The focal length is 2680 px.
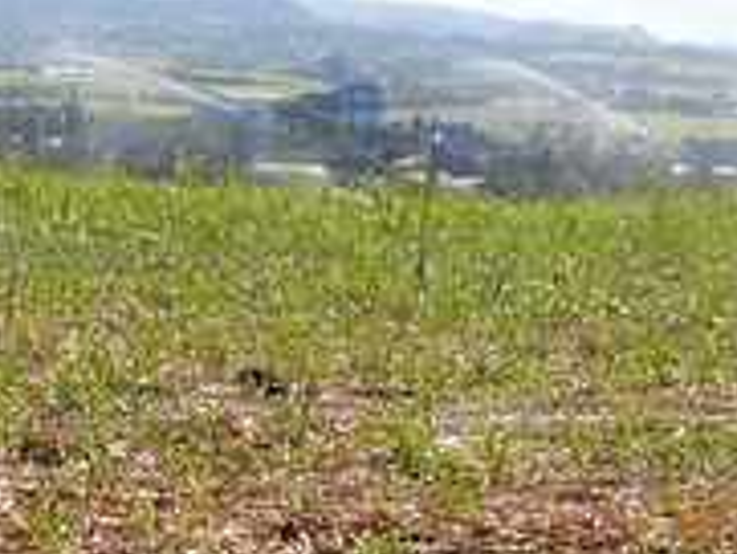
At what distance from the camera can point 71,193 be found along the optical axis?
10.4 m

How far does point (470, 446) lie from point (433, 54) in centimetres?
3612

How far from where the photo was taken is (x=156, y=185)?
11574 millimetres

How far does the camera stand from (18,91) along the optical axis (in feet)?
59.1

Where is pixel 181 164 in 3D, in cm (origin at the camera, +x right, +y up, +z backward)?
(-90, 54, -1287)

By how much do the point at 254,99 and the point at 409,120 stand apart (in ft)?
23.3

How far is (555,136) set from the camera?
1810 cm

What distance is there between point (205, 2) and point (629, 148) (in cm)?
4137

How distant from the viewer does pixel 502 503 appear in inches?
162

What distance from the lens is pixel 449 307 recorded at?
7.33 m

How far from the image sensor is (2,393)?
202 inches

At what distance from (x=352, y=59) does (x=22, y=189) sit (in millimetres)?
27041

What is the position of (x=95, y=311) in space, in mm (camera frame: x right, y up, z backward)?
(-681, -86, -6672)

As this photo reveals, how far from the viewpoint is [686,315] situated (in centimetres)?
754

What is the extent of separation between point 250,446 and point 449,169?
810cm

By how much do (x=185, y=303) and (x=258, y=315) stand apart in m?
0.26

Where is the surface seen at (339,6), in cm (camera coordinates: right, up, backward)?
(-77, 670, -6701)

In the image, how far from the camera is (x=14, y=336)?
6.04 meters
